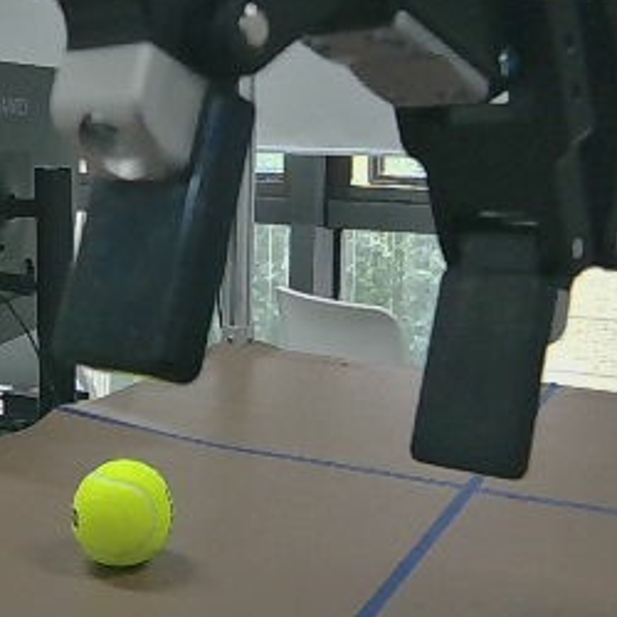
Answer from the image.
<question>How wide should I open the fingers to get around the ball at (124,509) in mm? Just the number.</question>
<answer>64</answer>
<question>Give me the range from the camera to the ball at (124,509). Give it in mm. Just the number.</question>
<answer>725</answer>
